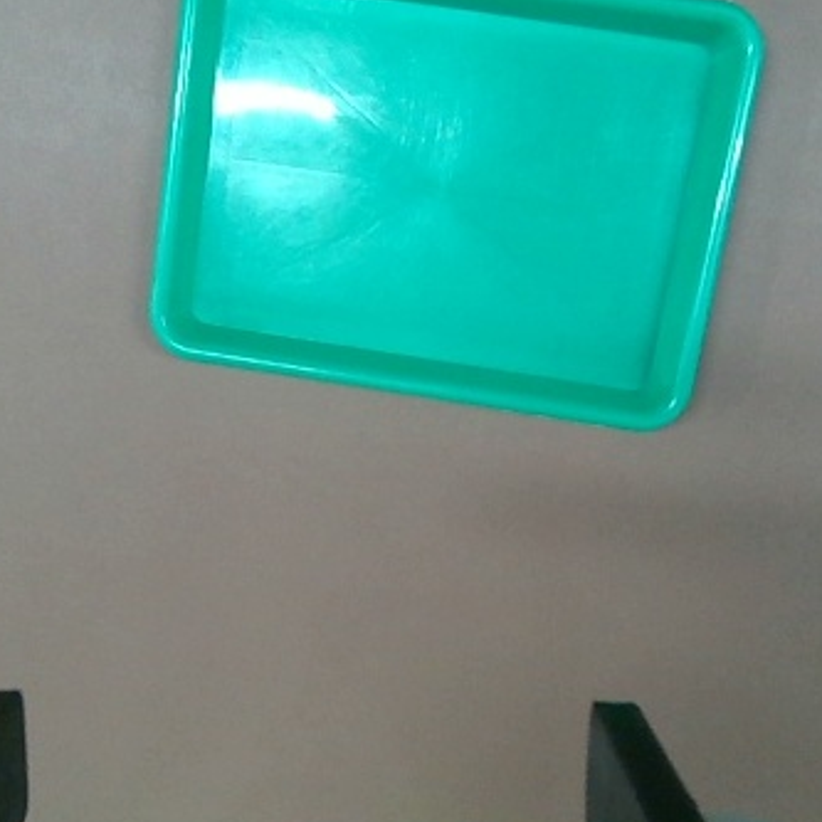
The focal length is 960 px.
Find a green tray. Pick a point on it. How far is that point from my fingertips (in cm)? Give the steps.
Where the fingertips would meet: pixel (308, 757), depth: about 16.4 cm
Green tray: pixel (452, 174), depth: about 59.3 cm
Ahead = object depth - fingertip depth = 59.3 - 16.4 = 42.9 cm
Right of the fingertips: about 6.3 cm
Down from the fingertips: about -20.0 cm
Straight-line distance = sqrt(ahead^2 + right^2 + down^2) = sqrt(42.9^2 + 6.3^2 + (-20.0)^2) = 47.8 cm
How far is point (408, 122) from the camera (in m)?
0.590
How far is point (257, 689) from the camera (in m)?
0.670
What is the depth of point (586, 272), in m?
0.599
